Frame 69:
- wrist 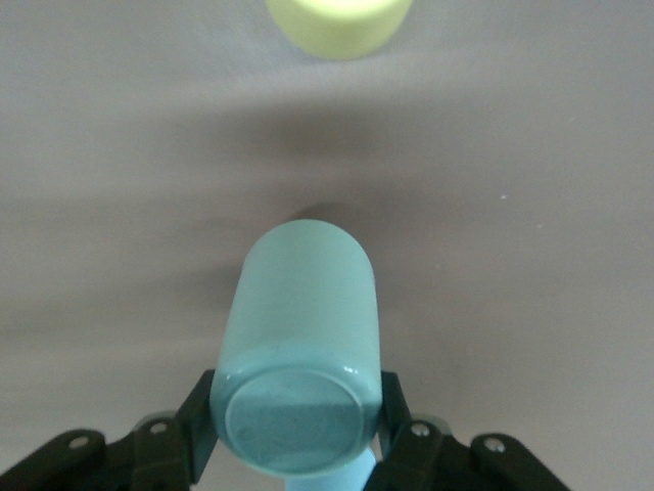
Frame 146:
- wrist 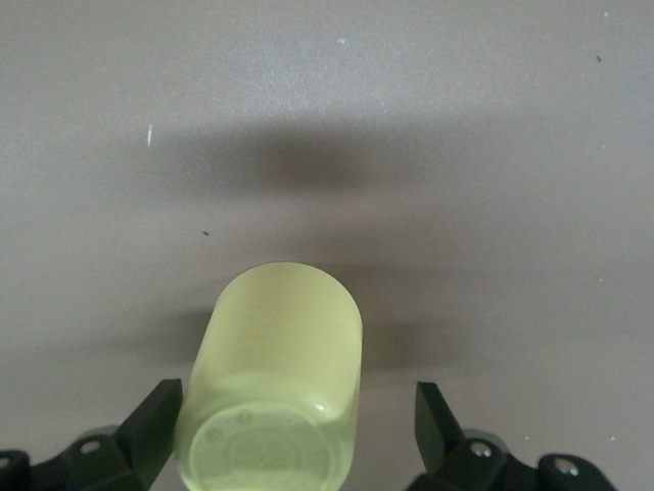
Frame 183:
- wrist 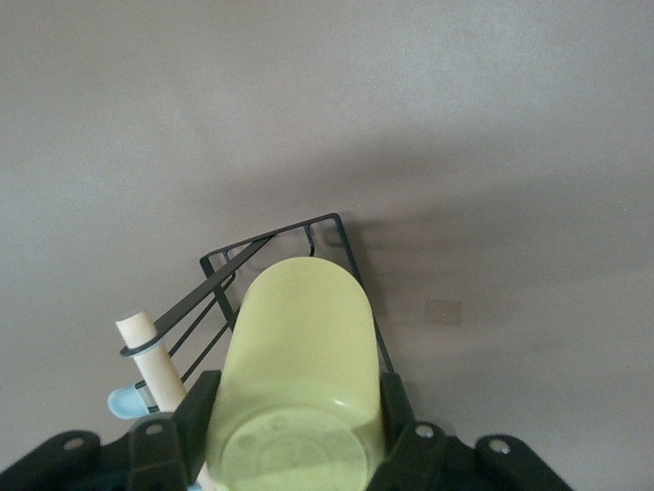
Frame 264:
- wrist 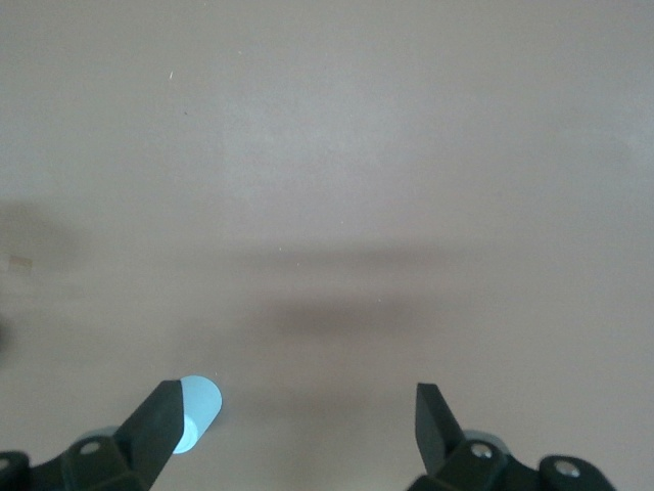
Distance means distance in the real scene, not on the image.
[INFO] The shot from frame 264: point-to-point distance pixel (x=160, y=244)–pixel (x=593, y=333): 63 centimeters.
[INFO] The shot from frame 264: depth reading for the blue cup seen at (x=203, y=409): 52 centimeters.
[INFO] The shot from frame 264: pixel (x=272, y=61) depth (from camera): 50 centimeters.
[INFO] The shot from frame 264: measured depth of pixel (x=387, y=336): 56 centimeters.
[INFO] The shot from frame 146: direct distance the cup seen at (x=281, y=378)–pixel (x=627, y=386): 20 centimeters.
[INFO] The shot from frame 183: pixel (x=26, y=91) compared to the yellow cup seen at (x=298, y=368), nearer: The yellow cup seen at (x=298, y=368).
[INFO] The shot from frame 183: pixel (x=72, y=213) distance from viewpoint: 37 centimeters.
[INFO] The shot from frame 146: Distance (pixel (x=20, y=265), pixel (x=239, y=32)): 15 centimeters.
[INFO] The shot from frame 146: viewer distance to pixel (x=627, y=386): 21 centimeters.
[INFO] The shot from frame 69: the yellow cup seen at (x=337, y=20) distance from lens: 14 centimeters.
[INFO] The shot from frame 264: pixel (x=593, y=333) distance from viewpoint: 57 centimeters.
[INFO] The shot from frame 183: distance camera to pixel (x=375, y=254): 32 centimeters.
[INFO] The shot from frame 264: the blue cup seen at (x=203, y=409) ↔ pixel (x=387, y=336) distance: 27 centimeters.
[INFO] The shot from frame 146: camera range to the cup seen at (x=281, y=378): 12 centimeters.
